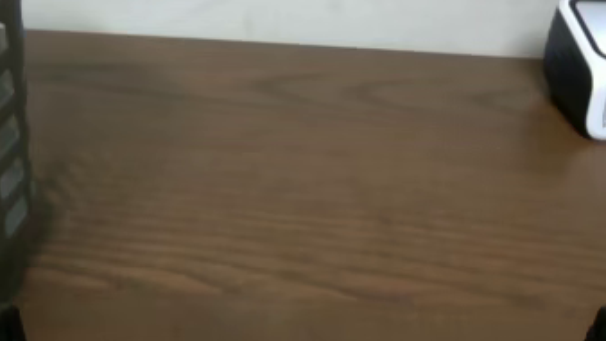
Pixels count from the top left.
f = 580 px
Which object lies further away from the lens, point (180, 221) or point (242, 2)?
Point (242, 2).
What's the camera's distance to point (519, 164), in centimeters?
Roughly 44.4 centimeters.
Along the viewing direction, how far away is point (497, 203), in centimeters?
Roughly 40.4 centimeters.
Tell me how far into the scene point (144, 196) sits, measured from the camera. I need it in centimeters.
Roughly 39.1 centimeters.
